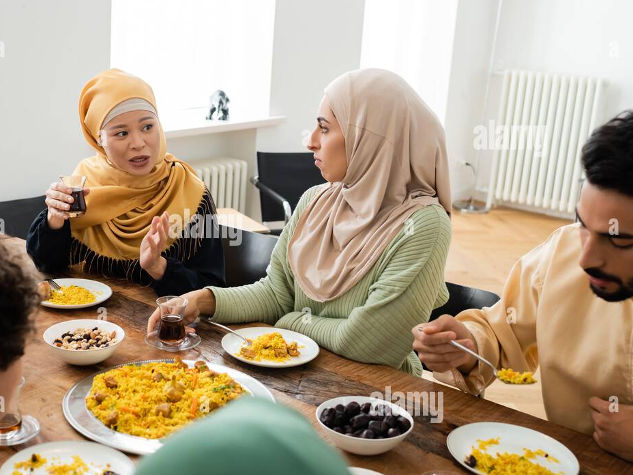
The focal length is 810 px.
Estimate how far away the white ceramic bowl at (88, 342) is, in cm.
199.5
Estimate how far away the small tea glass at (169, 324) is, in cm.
205.3
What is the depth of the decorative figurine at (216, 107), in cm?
502.7
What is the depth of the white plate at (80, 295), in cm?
246.1
